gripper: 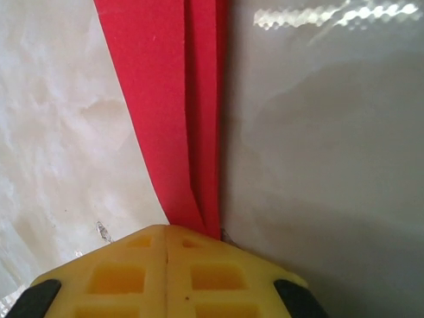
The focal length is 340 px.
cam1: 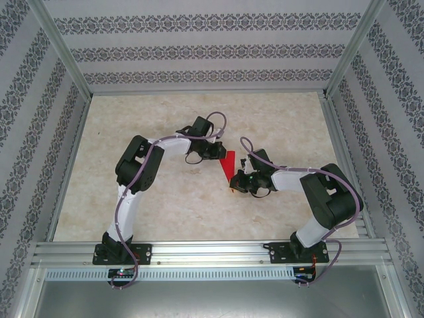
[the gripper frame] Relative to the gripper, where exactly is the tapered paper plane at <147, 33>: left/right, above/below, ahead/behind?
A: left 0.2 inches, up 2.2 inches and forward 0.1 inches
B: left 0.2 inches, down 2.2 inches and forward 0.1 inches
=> A: left 0.2 inches, up 2.2 inches and forward 0.1 inches
